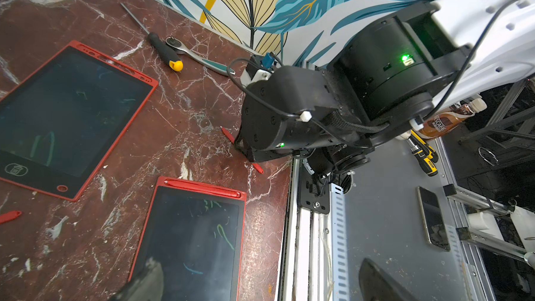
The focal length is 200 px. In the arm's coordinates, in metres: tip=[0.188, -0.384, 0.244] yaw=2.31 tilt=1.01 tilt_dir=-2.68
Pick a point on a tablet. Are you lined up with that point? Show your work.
Tablet: at (49, 134)
Going straight down, the gripper lands at: (197, 268)
Error right in the image: about -0.218 m
Error up in the image: about 0.153 m
Image right, in the arm's axes = (cos(yaw), sin(yaw)) = (cos(2.31), sin(2.31)) = (-0.674, 0.739)
Image up, in the arm's axes = (-sin(yaw), cos(yaw)) = (-0.739, -0.674)
Move = error right * image right + error up * image up = -0.218 * (-0.674, 0.739) + 0.153 * (-0.739, -0.674) = (0.034, -0.264) m
Goal = tip + move = (0.188, -0.384) + (0.034, -0.264) = (0.222, -0.648) m
Length of the move = sqrt(0.034^2 + (-0.264)^2) = 0.266 m
Lined up (within 0.02 m)? 0.266 >= 0.02, so no
